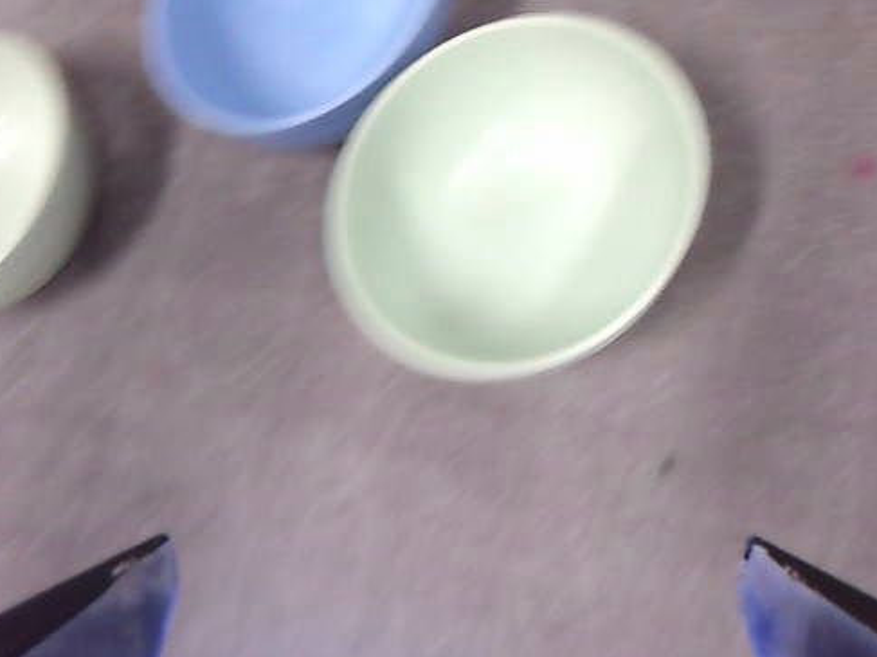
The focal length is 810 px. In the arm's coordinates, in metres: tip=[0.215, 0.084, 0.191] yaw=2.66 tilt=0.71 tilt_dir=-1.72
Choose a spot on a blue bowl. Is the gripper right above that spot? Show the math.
Blue bowl: at (296, 45)
Going straight down, the gripper lands at: (591, 608)
Offset right in the image ≈ -0.130 m
Offset up in the image ≈ 0.267 m
Image right, in the arm's axes = (cos(yaw), sin(yaw)) = (cos(2.66), sin(2.66)) = (-0.886, 0.463)
Image up, in the arm's axes = (-sin(yaw), cos(yaw)) = (-0.463, -0.886)
Move = offset right × image right + offset up × image up = -0.130 × (-0.886, 0.463) + 0.267 × (-0.463, -0.886) = (-0.008, -0.297) m
Target = tip + move = (0.215, 0.084) + (-0.008, -0.297) = (0.207, -0.213) m
Length of the move = √((-0.008)² + (-0.297)²) = 0.297 m
Lined up (within 0.02 m)? 0.297 ≥ 0.02, so no
